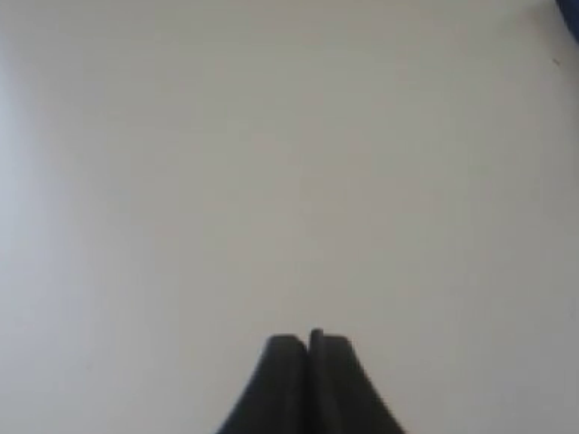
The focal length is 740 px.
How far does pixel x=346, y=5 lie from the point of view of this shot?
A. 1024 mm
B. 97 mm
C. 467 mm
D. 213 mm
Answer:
C.
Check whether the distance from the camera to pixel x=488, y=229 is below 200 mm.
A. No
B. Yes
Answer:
A.
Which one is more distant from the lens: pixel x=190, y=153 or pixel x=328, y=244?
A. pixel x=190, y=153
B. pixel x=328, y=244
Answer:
A.
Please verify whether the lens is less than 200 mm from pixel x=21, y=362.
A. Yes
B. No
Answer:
B.
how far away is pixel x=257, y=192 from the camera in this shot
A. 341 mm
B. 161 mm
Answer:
A.
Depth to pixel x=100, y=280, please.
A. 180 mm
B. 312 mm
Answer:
B.
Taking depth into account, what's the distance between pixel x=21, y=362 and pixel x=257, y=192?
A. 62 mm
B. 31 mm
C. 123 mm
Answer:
C.
